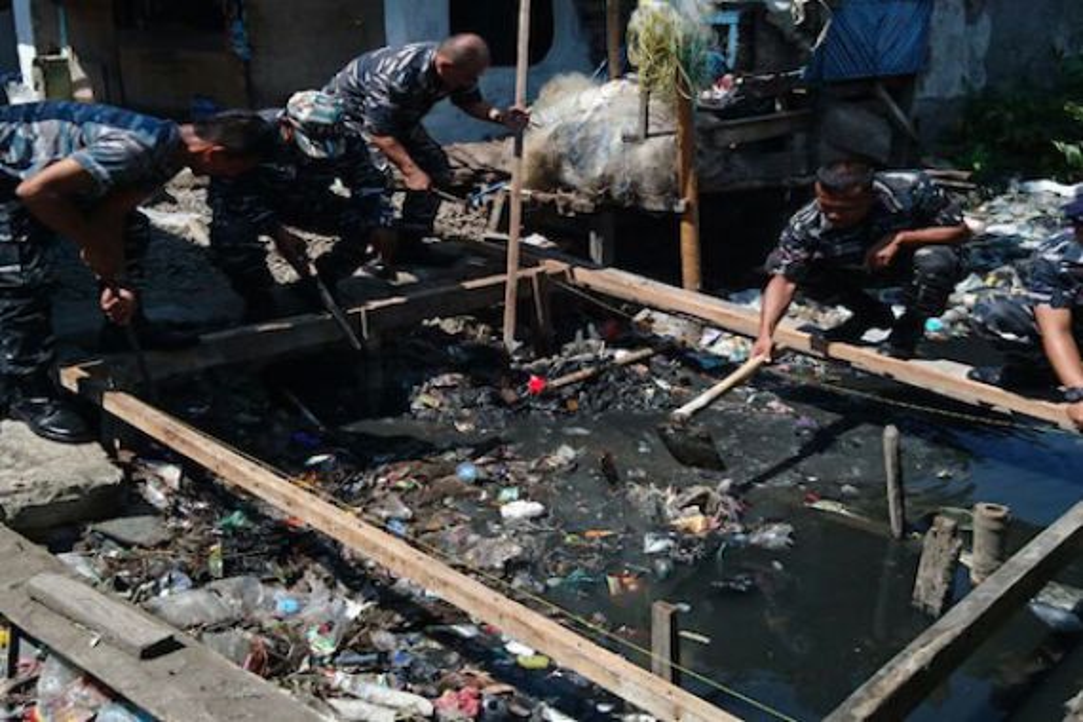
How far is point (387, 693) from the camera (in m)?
4.148
